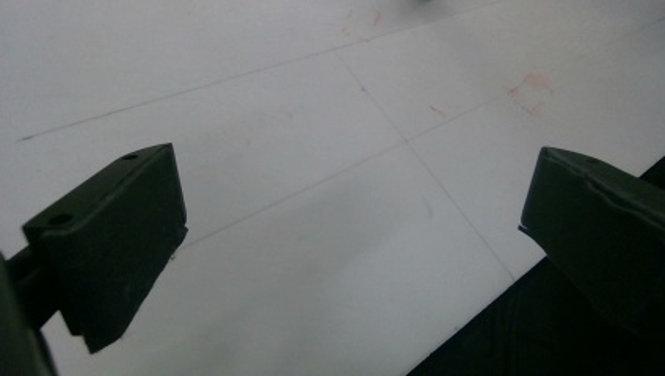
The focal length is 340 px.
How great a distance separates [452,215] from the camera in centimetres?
21.1

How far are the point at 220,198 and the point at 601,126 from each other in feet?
1.006

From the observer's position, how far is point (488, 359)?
0.583 feet

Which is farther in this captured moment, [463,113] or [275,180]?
[463,113]

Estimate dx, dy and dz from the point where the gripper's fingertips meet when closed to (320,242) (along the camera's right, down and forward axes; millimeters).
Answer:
(-11, 34, 78)

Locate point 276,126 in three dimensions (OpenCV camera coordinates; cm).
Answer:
(-3.5, -3.9, 21.4)

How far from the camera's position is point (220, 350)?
0.152 meters

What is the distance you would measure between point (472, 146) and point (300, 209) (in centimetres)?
13.4

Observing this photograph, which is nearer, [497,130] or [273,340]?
[273,340]

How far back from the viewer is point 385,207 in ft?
0.668

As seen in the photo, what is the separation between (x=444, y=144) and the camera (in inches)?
9.29

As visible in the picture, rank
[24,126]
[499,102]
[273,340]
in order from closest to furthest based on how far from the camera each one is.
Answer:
[273,340]
[24,126]
[499,102]

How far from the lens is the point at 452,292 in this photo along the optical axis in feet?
0.618

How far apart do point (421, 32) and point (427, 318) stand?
9.09 inches

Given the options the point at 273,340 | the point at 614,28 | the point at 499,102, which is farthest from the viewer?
the point at 614,28

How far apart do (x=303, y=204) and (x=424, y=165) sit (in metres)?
0.086

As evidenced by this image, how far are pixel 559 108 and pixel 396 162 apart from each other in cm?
16.6

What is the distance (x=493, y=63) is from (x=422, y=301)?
218 mm

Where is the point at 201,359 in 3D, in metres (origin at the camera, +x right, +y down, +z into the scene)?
(-0.058, 0.075, 0.149)

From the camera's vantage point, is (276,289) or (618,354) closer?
(276,289)

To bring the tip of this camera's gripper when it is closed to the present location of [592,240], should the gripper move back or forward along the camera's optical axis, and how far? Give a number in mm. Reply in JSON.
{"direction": "back", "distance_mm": 38}

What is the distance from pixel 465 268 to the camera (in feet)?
0.646

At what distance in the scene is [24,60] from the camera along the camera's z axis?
0.649ft

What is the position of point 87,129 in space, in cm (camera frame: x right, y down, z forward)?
(-13.6, -3.3, 18.6)

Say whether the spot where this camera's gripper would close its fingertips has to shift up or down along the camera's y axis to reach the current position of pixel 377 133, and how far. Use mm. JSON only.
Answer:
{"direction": "up", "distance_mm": 32}

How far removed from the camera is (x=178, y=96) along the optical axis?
0.685ft

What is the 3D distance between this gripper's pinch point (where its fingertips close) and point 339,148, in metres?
0.110
